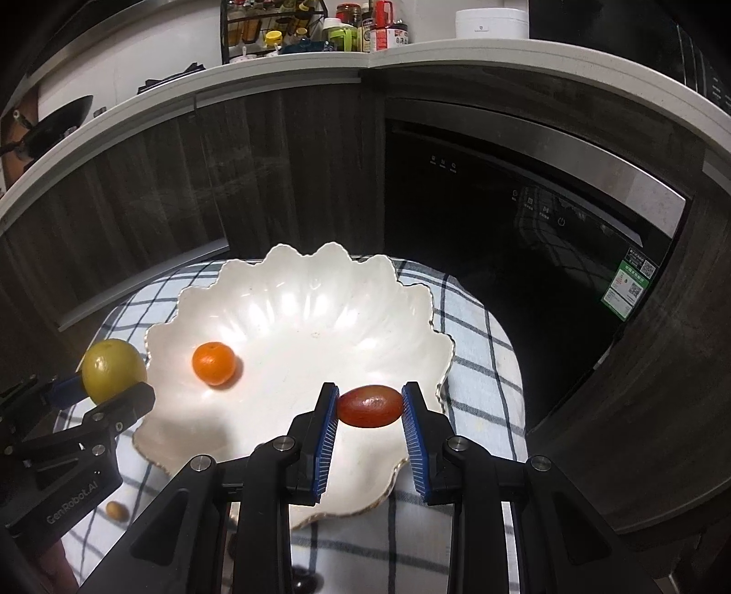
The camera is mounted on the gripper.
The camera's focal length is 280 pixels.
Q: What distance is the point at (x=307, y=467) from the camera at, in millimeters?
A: around 70 millimeters
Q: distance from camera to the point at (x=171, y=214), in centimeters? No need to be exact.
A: around 47 centimeters
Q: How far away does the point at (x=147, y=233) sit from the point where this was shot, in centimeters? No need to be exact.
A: around 46 centimeters
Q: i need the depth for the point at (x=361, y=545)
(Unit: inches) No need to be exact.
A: around 6 inches
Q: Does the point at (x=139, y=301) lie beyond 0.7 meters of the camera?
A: no
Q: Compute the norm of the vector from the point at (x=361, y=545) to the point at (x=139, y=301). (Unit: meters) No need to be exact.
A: around 0.46 meters
